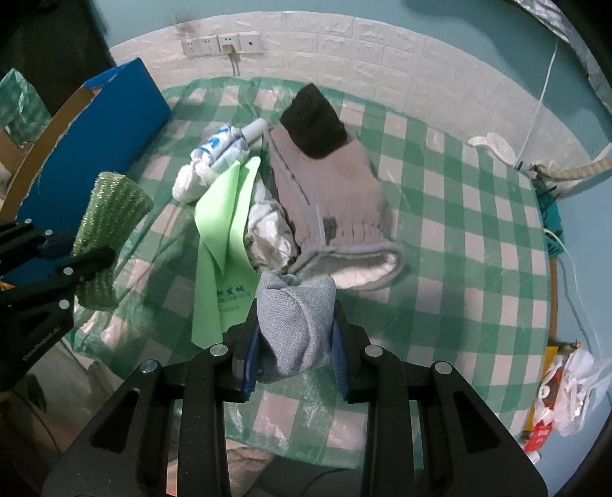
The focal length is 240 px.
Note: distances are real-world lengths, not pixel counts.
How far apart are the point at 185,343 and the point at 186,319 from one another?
2.2cm

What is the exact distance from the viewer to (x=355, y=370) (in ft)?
0.22

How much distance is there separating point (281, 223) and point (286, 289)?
0.10m

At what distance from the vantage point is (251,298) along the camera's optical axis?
20.4 centimetres

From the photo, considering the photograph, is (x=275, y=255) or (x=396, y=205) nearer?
(x=275, y=255)

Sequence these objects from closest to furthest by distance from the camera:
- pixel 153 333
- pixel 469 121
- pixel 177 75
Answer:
pixel 153 333 → pixel 469 121 → pixel 177 75

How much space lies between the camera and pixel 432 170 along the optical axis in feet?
0.82

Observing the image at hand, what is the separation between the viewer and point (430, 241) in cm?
22.6

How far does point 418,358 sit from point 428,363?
14 mm

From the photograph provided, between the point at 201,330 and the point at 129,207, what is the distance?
0.12m

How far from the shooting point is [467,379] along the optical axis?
6.61 inches

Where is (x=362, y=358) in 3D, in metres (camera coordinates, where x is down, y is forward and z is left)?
(0.038, 0.074, -0.023)

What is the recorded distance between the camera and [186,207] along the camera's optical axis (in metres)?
0.23

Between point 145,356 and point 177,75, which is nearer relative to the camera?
point 145,356

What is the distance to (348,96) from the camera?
27.0 centimetres

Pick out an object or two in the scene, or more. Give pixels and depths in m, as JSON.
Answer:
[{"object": "light green cloth", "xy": [225, 229], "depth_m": 0.190}, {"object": "grey fleece-lined garment", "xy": [332, 199], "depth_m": 0.192}, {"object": "rolled grey sock", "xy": [294, 317], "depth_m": 0.087}, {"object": "black sock", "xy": [314, 122], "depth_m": 0.196}]

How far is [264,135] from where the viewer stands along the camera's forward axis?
26.0 cm

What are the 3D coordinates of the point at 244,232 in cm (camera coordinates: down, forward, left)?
(-1.2, 18.5, 4.1)
